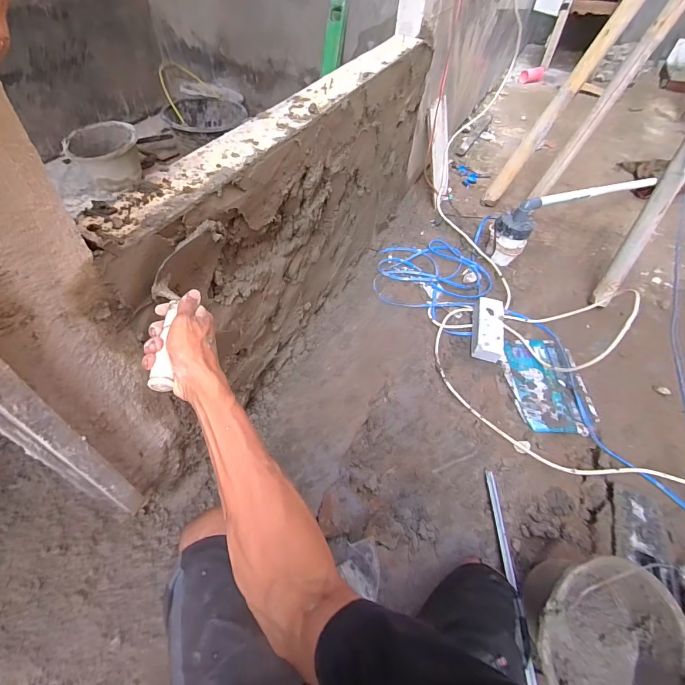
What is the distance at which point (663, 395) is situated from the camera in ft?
3.794

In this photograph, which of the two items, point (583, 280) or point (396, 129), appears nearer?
point (396, 129)

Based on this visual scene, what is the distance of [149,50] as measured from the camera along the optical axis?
158.1 cm

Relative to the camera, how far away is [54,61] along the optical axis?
1.277 meters

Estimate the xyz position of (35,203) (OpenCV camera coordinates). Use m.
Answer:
(-0.274, -0.124, 0.316)

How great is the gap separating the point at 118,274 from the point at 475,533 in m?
0.866

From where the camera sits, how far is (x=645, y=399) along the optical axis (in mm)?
1198

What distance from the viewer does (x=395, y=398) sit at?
3.639 feet

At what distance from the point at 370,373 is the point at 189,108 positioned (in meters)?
1.235

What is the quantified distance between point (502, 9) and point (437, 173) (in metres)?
1.279

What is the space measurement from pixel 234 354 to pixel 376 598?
56.6cm

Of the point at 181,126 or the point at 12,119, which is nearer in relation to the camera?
the point at 12,119

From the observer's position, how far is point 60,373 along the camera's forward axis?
0.417m

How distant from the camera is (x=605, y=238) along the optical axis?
1652 mm

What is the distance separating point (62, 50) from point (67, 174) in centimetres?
43.9

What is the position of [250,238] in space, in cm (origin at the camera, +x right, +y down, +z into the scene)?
(-17.7, -19.9, 70.8)

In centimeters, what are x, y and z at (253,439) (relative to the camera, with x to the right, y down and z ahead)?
(-9.5, 10.1, 40.4)

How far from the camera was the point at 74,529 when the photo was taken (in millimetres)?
674

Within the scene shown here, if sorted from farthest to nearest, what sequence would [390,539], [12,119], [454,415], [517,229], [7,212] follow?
[517,229], [454,415], [390,539], [7,212], [12,119]

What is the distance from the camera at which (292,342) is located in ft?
3.524

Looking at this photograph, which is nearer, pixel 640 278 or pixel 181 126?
pixel 181 126

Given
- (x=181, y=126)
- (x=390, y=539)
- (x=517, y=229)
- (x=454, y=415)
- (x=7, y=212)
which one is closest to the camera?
(x=7, y=212)

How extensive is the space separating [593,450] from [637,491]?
0.123m
